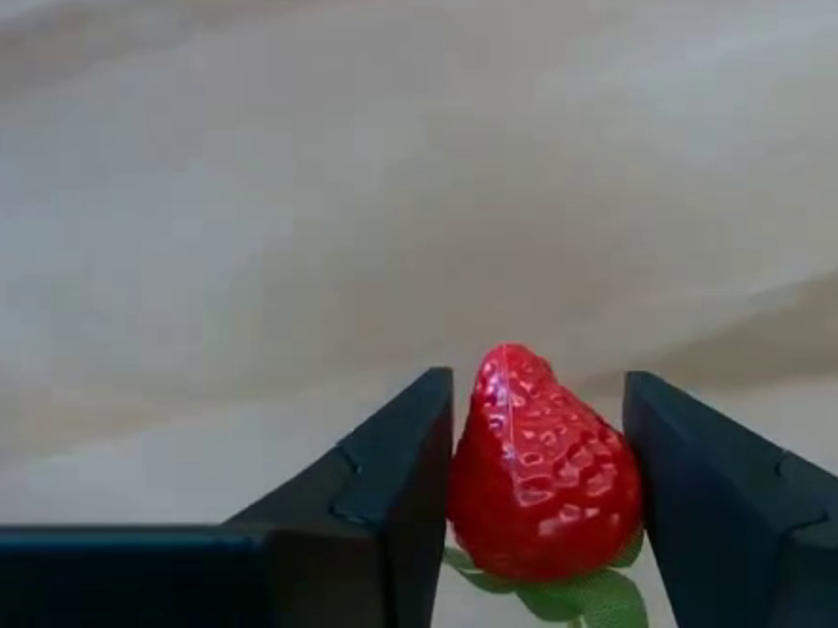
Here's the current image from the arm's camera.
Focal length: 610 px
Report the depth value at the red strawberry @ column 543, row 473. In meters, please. 0.091 m
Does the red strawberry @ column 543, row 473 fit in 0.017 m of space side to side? no
